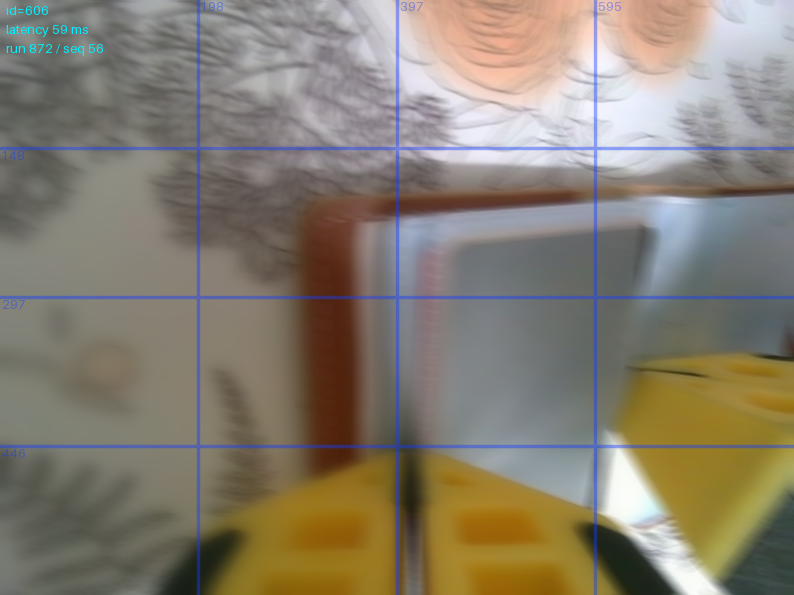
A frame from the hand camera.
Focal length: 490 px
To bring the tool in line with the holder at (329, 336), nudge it left.
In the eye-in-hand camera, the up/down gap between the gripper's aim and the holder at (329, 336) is 3.0 cm up.
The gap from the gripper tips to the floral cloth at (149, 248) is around 6.1 cm.
